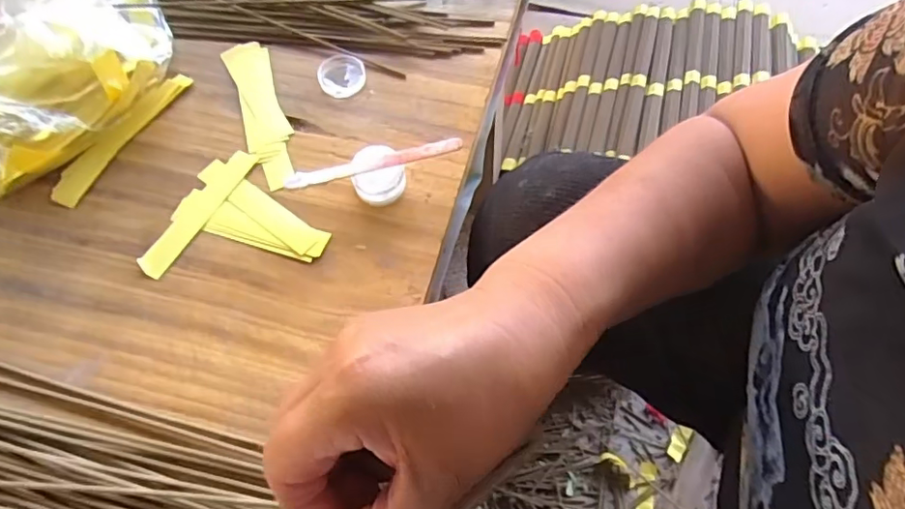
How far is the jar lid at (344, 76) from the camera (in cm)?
44.7
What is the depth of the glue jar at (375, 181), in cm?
38.3
